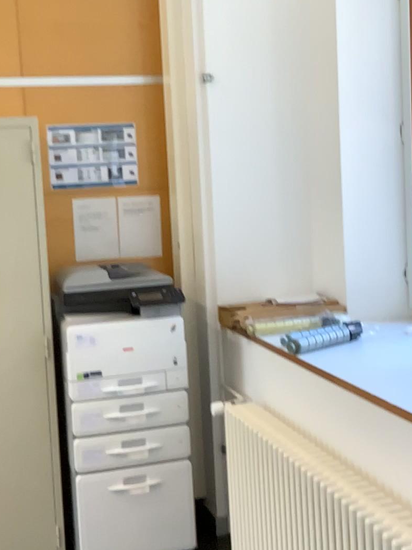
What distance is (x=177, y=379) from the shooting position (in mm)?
3501

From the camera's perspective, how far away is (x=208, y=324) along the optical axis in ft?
12.2

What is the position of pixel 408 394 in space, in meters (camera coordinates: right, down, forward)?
(0.61, 0.36, 2.57)

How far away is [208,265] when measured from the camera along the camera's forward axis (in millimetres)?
3781

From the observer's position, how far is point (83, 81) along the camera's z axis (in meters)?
3.88

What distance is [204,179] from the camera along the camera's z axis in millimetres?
3755

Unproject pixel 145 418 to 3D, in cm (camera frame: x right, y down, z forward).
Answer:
(-25, 59, 348)

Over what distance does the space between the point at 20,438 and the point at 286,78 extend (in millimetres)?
1930

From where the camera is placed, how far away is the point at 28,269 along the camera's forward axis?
11.1ft

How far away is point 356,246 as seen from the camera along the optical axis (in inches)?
142

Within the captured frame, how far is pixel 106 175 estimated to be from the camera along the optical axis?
397 cm

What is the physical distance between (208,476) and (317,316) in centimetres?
82

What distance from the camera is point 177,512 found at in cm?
355

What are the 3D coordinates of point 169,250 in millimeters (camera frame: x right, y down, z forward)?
(-176, -120, 4012)
